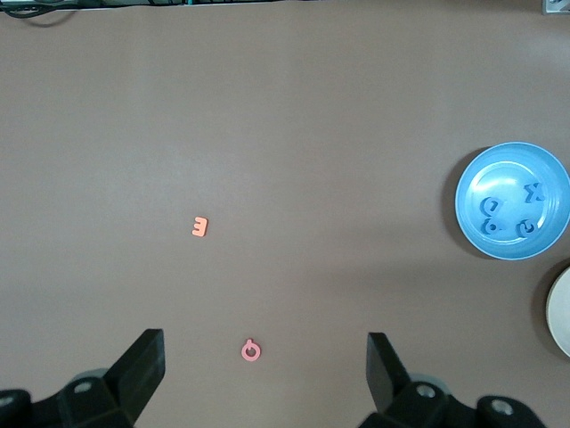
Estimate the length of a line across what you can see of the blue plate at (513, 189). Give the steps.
Physical span ≈ 19.7 cm
Edges: (512, 143), (512, 259)
Span in the image = 259 - 143 = 116 px
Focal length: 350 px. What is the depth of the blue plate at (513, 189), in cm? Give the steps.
Distance = focal length × physical span / span in the image = 350 × 19.7 / 116 = 59.4 cm
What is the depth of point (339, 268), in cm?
60.6
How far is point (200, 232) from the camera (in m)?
0.597
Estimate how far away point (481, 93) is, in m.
0.590
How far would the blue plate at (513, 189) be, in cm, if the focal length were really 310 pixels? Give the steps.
Distance = focal length × physical span / span in the image = 310 × 19.7 / 116 = 52.6 cm
